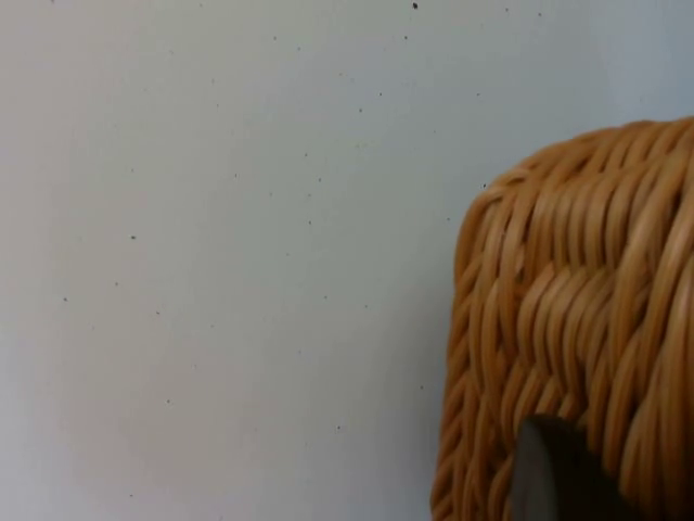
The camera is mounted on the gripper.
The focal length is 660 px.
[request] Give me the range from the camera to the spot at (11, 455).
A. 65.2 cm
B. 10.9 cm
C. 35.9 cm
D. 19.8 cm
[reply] D.
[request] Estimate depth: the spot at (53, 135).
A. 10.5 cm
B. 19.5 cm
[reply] B.
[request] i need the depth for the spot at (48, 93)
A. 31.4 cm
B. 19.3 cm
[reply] B.
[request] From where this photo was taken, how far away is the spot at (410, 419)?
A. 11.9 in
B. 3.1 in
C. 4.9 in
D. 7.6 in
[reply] A.
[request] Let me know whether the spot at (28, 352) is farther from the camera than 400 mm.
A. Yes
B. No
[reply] B.
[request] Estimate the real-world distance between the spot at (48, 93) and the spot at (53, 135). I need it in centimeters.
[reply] 1.2 cm
